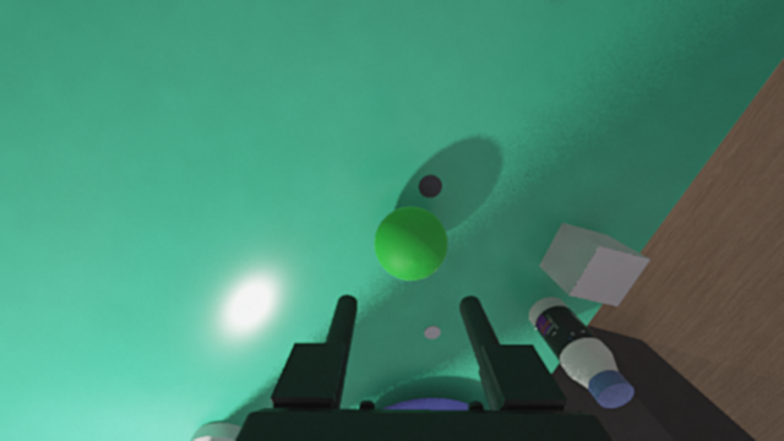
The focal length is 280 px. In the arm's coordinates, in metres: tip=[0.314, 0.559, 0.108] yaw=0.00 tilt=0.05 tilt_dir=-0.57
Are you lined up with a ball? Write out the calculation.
Ball: at (410, 243)
Where the gripper would land: (399, 244)
Error right in the image ≈ 0.008 m
Error up in the image ≈ 0.003 m
Image right, in the arm's axes = (cos(yaw), sin(yaw)) = (cos(0.00), sin(0.00)) = (1.000, 0.000)
Image up, in the arm's axes = (-sin(yaw), cos(yaw)) = (0.000, 1.000)
Move = error right · image right + error up · image up = 0.008 · (1.000, 0.000) + 0.003 · (0.000, 1.000) = (0.008, 0.003) m
New position = tip + move = (0.314, 0.559) + (0.008, 0.003) = (0.322, 0.562) m
Distance to move = √(0.008² + 0.003²) = 0.009 m
Lined up (within 0.02 m)? 0.009 < 0.02, so yes
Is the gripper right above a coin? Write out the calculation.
Coin: at (430, 186)
Where the gripper would land: (399, 244)
Error right in the image ≈ 0.033 m
Error up in the image ≈ 0.032 m
Image right, in the arm's axes = (cos(yaw), sin(yaw)) = (cos(0.00), sin(0.00)) = (1.000, 0.000)
Image up, in the arm's axes = (-sin(yaw), cos(yaw)) = (0.000, 1.000)
Move = error right · image right + error up · image up = 0.033 · (1.000, 0.000) + 0.032 · (0.000, 1.000) = (0.033, 0.032) m
New position = tip + move = (0.314, 0.559) + (0.033, 0.032) = (0.347, 0.591) m
Distance to move = √(0.033² + 0.032²) = 0.046 m
Lined up (within 0.02 m)? 0.046 ≥ 0.02, so no
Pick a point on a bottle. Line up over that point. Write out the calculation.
Bottle: at (580, 352)
Where the gripper would land: (399, 244)
Error right in the image ≈ 0.168 m
Error up in the image ≈ -0.107 m
Image right, in the arm's axes = (cos(yaw), sin(yaw)) = (cos(0.00), sin(0.00)) = (1.000, 0.000)
Image up, in the arm's axes = (-sin(yaw), cos(yaw)) = (0.000, 1.000)
Move = error right · image right + error up · image up = 0.168 · (1.000, 0.000) + (-0.107) · (0.000, 1.000) = (0.168, -0.107) m
New position = tip + move = (0.314, 0.559) + (0.168, -0.107) = (0.482, 0.452) m
Distance to move = √(0.168² + (-0.107)²) = 0.199 m
Lined up already (within 0.02 m)? 0.199 ≥ 0.02, so no
